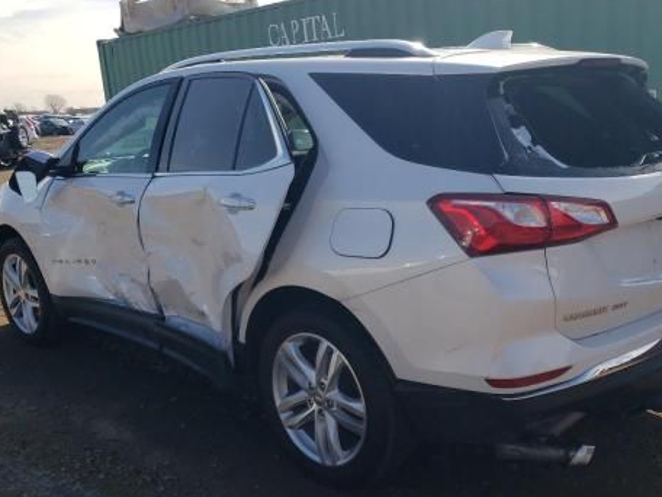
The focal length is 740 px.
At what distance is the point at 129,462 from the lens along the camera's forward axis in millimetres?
3293

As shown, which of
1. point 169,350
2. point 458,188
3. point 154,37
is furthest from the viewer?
point 154,37

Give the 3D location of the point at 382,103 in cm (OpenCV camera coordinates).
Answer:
(19, -53, 275)

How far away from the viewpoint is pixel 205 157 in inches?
135

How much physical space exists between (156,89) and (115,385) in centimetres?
167

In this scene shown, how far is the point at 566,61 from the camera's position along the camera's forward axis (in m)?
2.76

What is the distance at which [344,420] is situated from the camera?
2.85 m

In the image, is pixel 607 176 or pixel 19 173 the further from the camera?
pixel 19 173

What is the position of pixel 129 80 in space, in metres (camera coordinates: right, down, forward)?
(-3.46, -2.88, 12.78)

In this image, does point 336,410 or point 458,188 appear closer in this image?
point 458,188

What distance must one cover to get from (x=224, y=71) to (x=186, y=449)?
176 centimetres

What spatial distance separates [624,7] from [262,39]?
4.88 meters

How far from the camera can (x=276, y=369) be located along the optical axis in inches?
119

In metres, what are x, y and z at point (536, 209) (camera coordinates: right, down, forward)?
(0.64, -0.12, 2.33)

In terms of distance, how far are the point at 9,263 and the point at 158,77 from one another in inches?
75.6

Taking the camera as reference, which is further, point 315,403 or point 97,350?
point 97,350

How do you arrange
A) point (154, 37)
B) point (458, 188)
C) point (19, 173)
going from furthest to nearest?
point (154, 37) → point (19, 173) → point (458, 188)

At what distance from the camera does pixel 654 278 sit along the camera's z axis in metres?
2.62

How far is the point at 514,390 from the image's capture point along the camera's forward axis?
7.72 ft

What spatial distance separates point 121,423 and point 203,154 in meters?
1.42

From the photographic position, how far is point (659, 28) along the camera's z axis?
6.58 meters

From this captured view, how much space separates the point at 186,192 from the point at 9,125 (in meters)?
20.4

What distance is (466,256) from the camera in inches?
92.2
